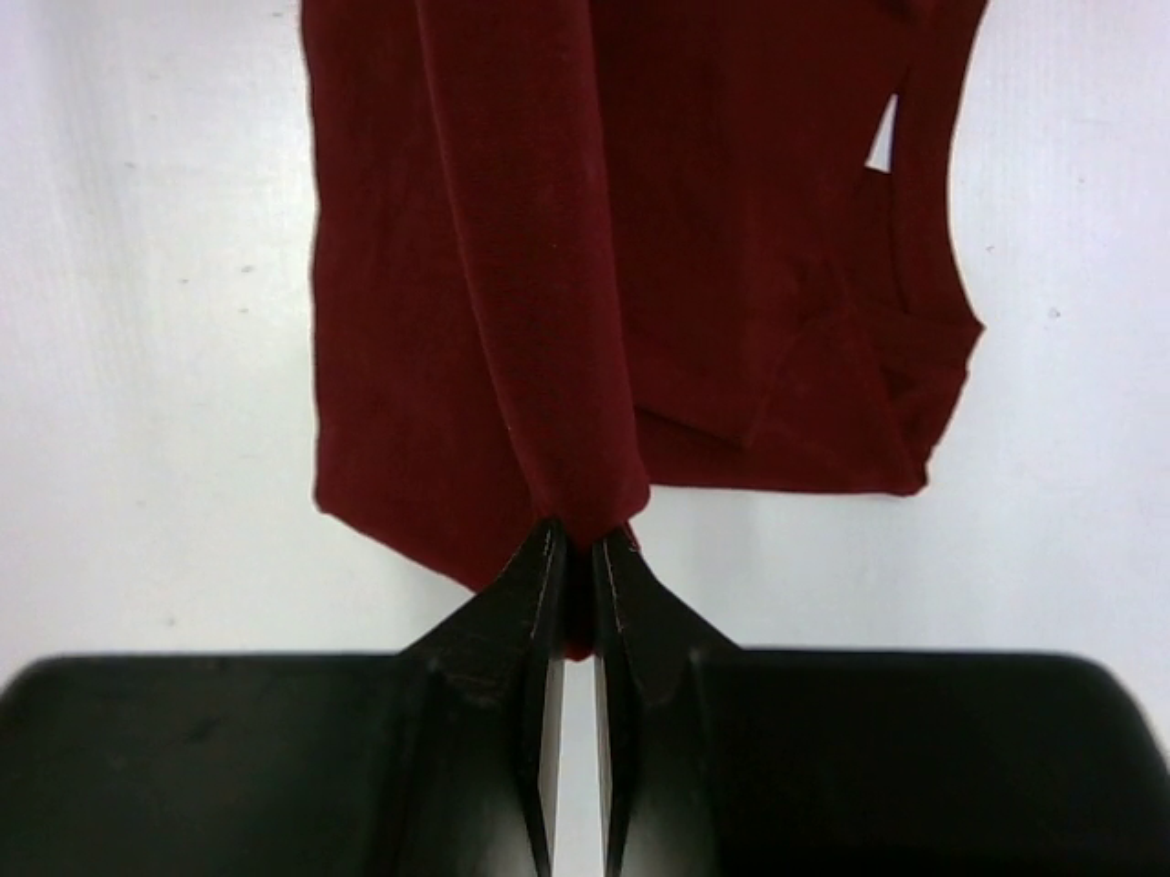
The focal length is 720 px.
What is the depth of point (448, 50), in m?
0.122
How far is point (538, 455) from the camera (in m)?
0.137
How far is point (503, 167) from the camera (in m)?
0.126
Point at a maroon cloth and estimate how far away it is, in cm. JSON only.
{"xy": [531, 251], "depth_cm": 12.9}
